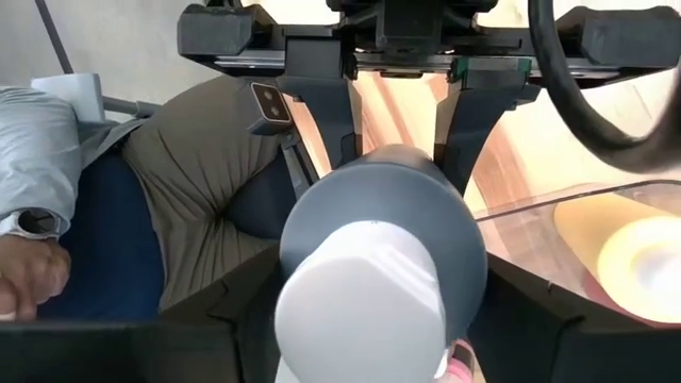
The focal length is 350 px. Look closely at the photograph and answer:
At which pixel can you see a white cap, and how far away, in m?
[362, 282], 0.061 m

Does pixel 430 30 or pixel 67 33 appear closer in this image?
pixel 430 30

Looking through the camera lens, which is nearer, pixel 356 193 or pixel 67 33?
pixel 356 193

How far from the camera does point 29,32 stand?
1.246 metres

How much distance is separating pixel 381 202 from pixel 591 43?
0.314 ft

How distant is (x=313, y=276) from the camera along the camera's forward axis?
0.204 feet

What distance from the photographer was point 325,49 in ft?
0.430

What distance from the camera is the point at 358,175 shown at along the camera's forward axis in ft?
0.264

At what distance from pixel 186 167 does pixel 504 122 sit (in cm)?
44.2

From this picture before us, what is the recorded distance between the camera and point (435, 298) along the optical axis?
0.061m

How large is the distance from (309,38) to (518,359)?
4.79 inches

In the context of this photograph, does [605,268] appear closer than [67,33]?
Yes

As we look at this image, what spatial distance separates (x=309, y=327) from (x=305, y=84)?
9.9 cm

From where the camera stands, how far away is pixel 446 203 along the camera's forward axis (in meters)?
0.078

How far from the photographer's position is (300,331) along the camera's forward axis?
2.50 inches

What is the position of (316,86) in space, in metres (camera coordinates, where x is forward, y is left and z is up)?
(0.136, 0.009, 0.042)

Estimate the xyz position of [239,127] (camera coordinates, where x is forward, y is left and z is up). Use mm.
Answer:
(513, 150, 98)

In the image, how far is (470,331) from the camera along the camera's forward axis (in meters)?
0.089

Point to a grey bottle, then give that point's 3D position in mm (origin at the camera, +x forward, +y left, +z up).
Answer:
(384,222), at (75, -10, -6)
